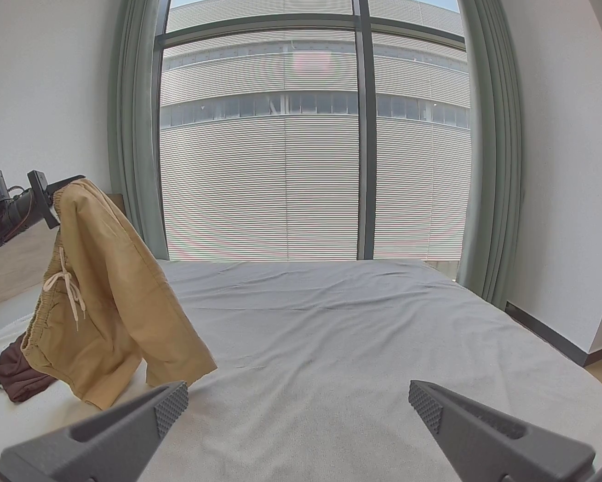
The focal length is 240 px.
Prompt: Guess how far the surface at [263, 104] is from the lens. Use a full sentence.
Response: From the lens, the surface at [263, 104] is about 1.474 m away.

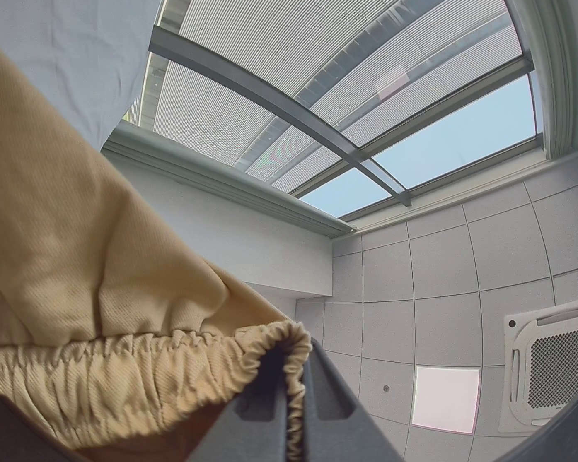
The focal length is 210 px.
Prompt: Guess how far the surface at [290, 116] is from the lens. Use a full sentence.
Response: From the lens, the surface at [290, 116] is about 1.277 m away.

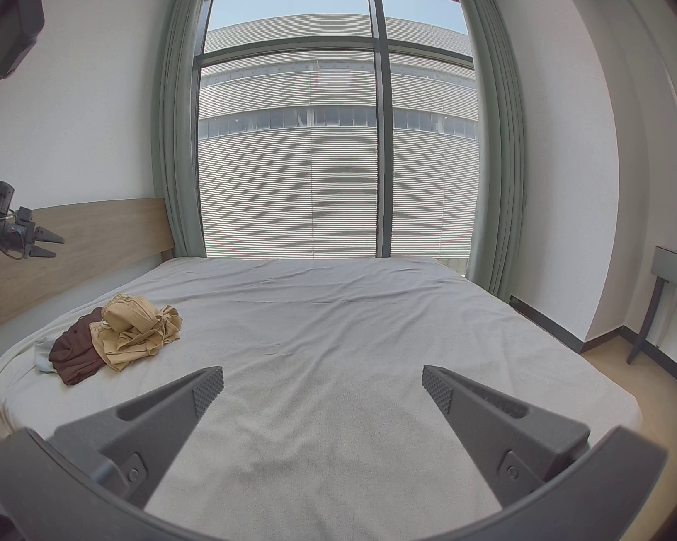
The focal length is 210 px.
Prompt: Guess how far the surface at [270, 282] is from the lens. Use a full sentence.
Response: From the lens, the surface at [270, 282] is about 1.019 m away.

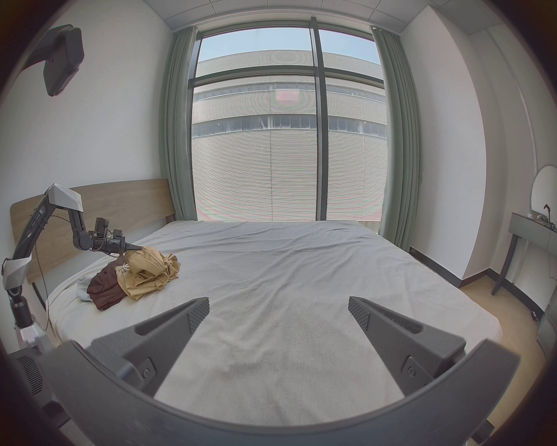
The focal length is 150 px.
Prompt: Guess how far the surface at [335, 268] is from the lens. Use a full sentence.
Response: From the lens, the surface at [335, 268] is about 0.647 m away.

